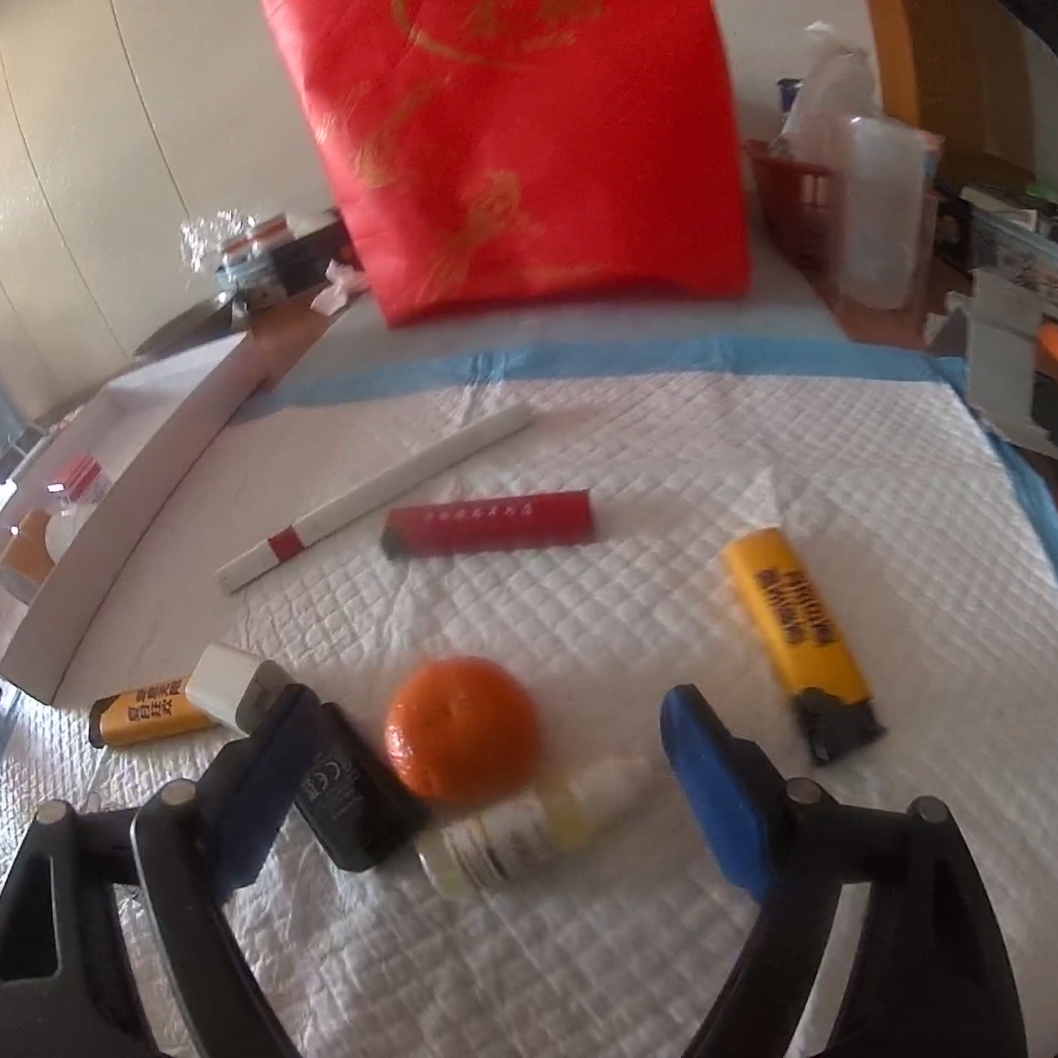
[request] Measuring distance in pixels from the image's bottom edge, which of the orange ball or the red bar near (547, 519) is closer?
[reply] the orange ball
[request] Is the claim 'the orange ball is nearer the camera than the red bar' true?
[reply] yes
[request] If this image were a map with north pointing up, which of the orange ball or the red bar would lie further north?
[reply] the red bar
